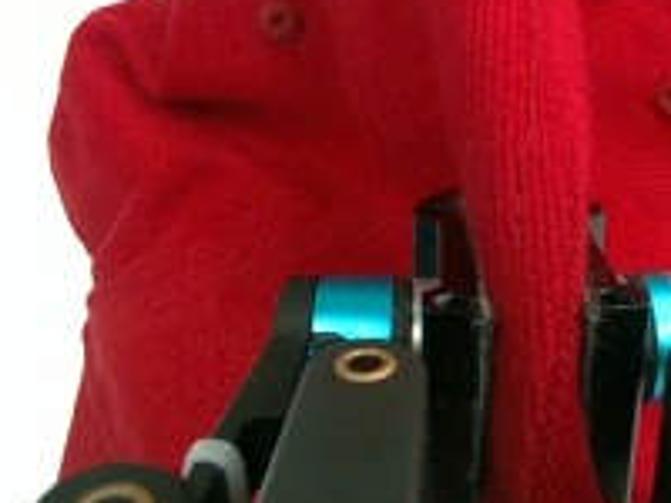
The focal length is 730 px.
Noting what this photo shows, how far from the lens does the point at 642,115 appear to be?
0.156 metres

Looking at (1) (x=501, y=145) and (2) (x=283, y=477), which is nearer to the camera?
(2) (x=283, y=477)

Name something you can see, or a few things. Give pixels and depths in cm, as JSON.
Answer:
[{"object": "red cap", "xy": [521, 155], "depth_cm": 8.6}]

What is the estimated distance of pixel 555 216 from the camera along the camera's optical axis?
0.084 m

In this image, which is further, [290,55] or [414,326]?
[290,55]

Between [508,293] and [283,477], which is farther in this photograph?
[508,293]

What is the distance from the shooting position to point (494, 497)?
0.284ft

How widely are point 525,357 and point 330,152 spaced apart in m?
0.092

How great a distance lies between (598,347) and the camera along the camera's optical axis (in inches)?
3.26

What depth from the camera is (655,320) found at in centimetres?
8.0

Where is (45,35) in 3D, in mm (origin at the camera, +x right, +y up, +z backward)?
(-89, 67, -234)

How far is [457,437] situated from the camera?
0.283ft

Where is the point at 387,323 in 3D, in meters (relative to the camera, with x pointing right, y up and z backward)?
(0.006, -0.008, -0.084)

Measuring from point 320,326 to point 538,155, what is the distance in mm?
33

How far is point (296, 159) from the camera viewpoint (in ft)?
0.548

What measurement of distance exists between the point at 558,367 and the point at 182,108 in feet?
0.391

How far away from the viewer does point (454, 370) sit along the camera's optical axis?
3.35 inches

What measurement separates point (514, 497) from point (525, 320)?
21mm
